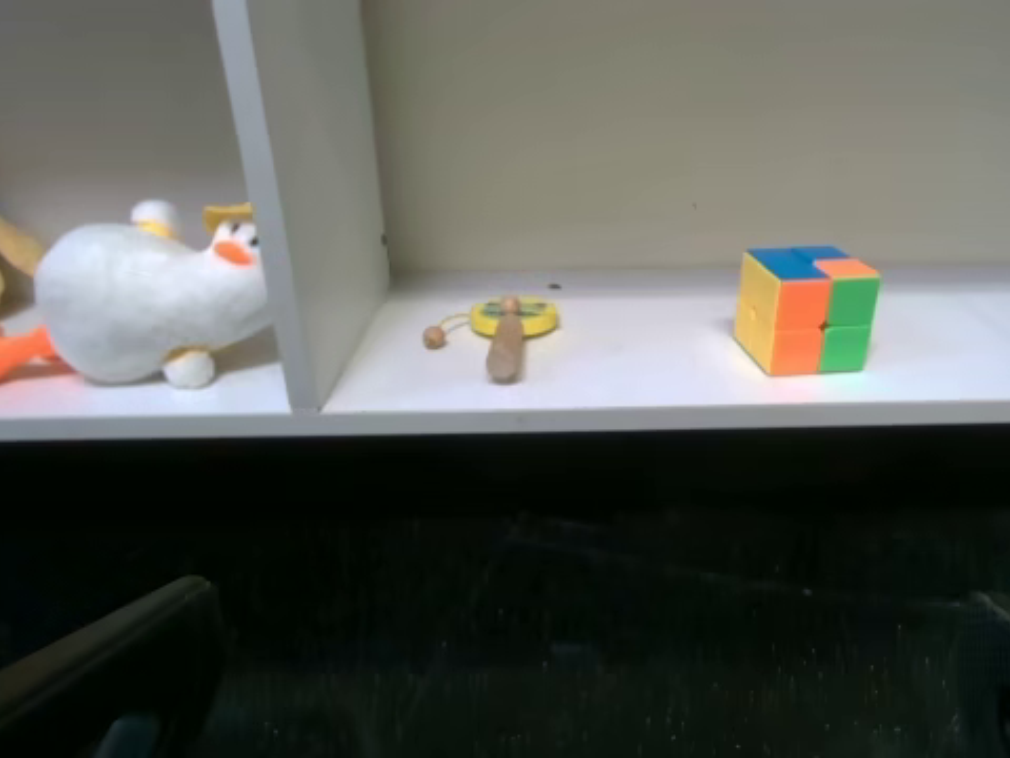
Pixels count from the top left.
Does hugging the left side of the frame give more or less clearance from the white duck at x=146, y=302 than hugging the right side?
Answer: less
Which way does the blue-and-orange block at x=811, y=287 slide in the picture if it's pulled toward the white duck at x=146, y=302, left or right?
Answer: left
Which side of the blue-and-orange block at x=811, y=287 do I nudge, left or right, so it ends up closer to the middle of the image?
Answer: right
